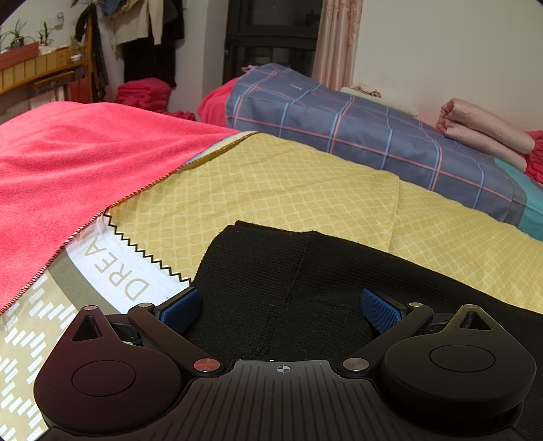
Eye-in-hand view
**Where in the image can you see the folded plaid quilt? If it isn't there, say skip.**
[356, 125]

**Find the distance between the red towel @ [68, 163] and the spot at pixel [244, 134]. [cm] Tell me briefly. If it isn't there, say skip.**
Close to 24.5 cm.

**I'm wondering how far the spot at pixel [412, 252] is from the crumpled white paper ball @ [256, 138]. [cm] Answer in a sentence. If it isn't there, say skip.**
skip

